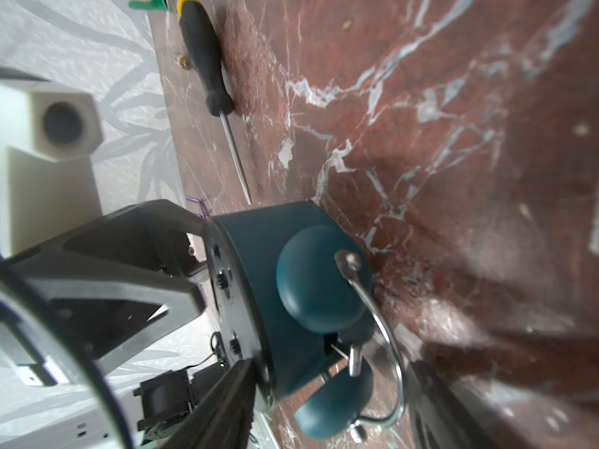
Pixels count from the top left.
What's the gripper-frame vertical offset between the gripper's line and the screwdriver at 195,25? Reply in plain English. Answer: Move 13.1 cm up.
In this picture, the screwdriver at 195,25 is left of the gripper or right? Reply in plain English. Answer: Should be left.
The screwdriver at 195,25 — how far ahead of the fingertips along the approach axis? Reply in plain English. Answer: Approximately 17.6 cm.
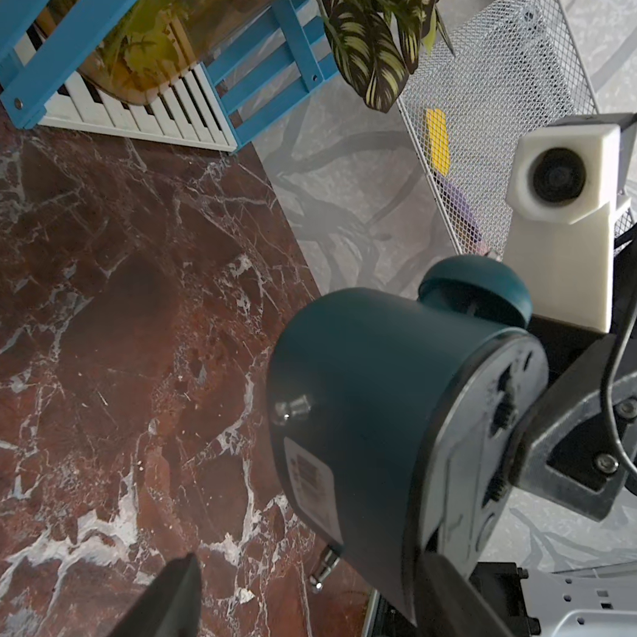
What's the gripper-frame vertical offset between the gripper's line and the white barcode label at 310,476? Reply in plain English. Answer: Move 0.5 cm up.
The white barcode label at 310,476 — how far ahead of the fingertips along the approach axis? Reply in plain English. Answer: Approximately 2.5 cm.
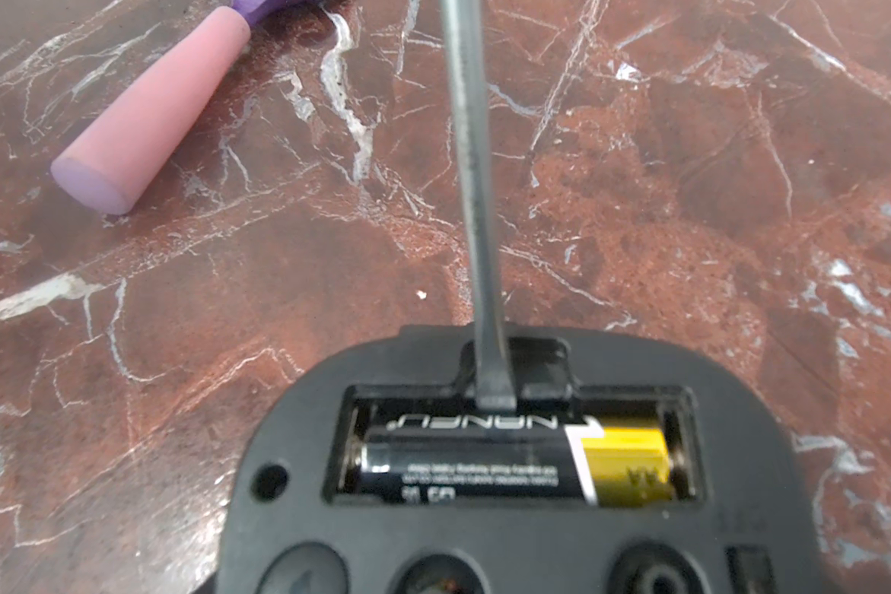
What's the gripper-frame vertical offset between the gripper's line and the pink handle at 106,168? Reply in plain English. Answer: Move 3.5 cm up.
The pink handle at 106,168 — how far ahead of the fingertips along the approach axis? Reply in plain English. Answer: Approximately 11.0 cm.
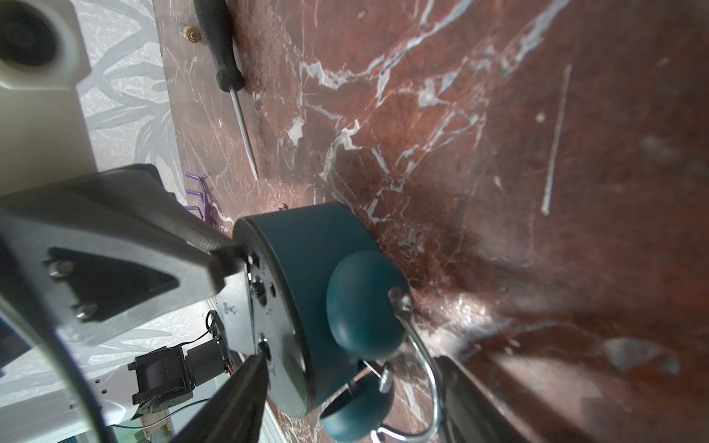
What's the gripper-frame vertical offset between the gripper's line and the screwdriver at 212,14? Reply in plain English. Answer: Move 13.8 cm up.
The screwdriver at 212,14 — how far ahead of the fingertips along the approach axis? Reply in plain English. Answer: Approximately 17.9 cm.
